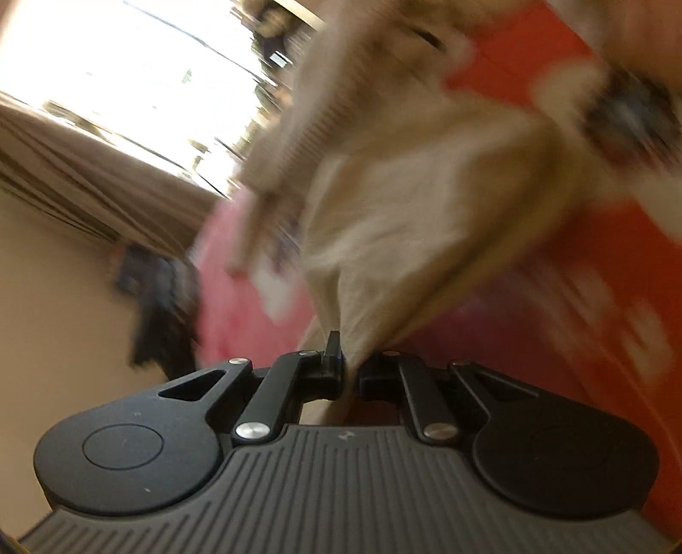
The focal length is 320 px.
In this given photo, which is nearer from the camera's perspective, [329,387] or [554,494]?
[554,494]

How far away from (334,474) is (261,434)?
1.8cm

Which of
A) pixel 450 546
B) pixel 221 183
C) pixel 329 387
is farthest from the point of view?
pixel 221 183

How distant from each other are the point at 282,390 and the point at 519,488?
0.194 feet

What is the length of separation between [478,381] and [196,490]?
73mm

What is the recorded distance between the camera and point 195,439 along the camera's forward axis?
0.053 meters

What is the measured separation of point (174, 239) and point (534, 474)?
1.948 m

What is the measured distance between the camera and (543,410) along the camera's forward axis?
5.9 centimetres

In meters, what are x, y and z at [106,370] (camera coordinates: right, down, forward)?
(-1.204, 0.432, 1.213)

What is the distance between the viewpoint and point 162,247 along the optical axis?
1.659 metres

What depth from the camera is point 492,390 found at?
80mm

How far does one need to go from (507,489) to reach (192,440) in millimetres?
60

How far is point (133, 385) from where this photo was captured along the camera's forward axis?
127.8cm

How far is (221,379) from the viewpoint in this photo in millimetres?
79

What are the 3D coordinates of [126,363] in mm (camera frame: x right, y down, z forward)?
(-1156, 419, 1338)

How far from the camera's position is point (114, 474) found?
0.126ft

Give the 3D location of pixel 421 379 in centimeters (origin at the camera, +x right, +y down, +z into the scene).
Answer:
(2.1, 2.6, 8.4)

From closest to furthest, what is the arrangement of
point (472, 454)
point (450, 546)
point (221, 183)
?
point (450, 546), point (472, 454), point (221, 183)

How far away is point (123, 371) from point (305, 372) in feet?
5.563

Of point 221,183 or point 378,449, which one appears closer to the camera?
point 378,449

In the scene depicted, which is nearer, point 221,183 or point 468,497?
point 468,497

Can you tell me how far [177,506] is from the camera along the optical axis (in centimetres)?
3.7

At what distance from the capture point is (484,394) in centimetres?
7.0
